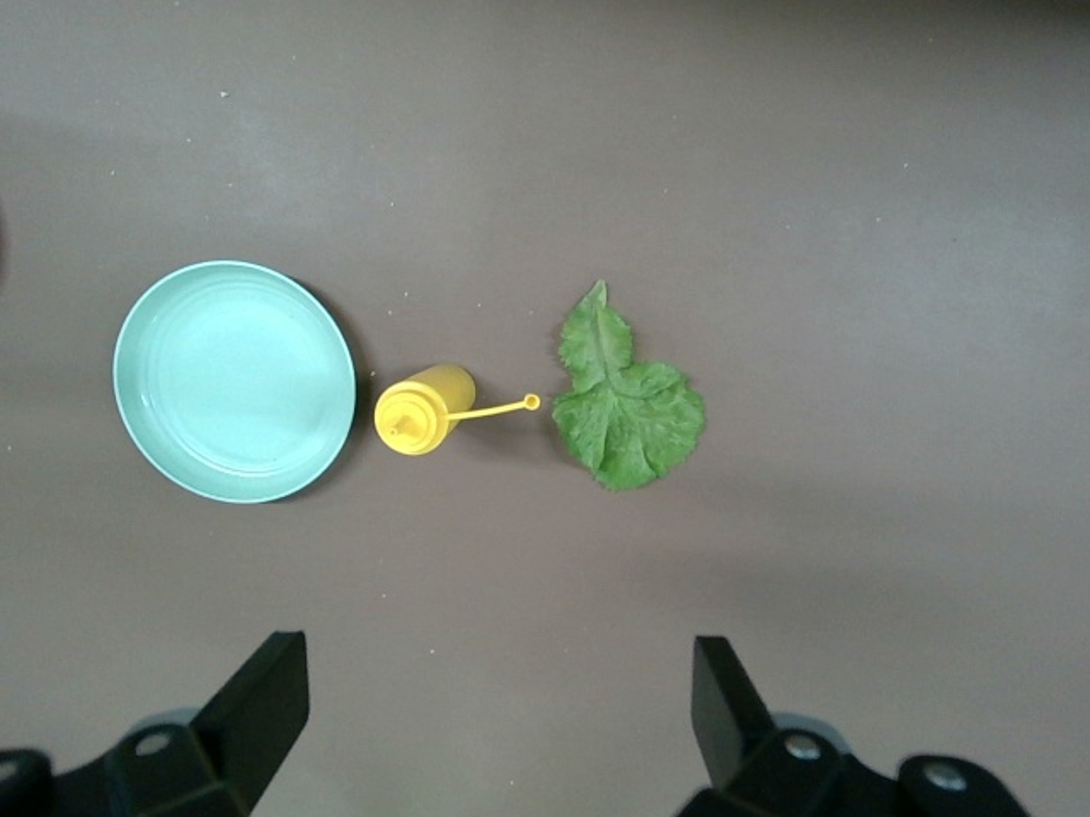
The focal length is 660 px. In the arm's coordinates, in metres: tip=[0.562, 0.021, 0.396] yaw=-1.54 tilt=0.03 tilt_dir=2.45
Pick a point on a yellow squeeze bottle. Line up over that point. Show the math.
Yellow squeeze bottle: pixel (421, 407)
Where the gripper would land: (541, 417)
Error right in the image ≈ -0.069 m
Error up in the image ≈ 0.029 m
Image right, in the arm's axes = (cos(yaw), sin(yaw)) = (cos(-1.54), sin(-1.54)) = (0.031, -1.000)
Image up, in the arm's axes = (-sin(yaw), cos(yaw)) = (1.000, 0.031)
Move = error right × image right + error up × image up = -0.069 × (0.031, -1.000) + 0.029 × (1.000, 0.031) = (0.027, 0.070) m
Target = tip + move = (0.562, 0.021) + (0.027, 0.070) = (0.589, 0.091) m
Length of the move = √(0.027² + 0.070²) = 0.075 m
Lined up before moving (within 0.02 m)? 0.075 ≥ 0.02, so no
